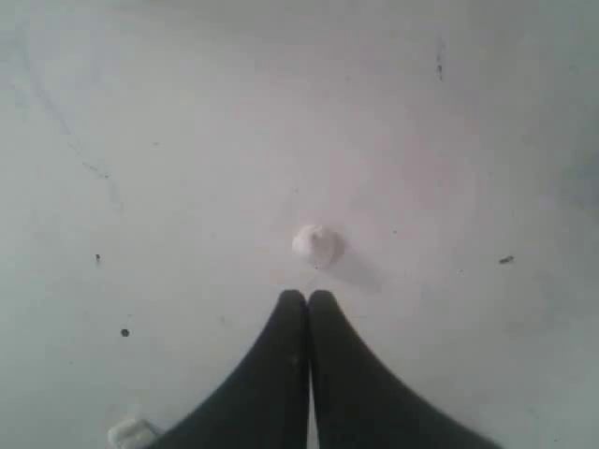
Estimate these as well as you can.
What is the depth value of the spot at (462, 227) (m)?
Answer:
0.235m from the camera.
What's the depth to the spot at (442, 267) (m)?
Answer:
Its depth is about 0.237m.
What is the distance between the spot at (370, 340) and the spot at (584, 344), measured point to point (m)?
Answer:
I'd say 0.109m.
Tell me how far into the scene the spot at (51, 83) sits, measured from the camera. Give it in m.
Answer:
I'd say 0.228m.
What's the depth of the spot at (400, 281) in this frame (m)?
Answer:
It's about 0.238m away.
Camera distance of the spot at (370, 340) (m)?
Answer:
Roughly 0.242m.
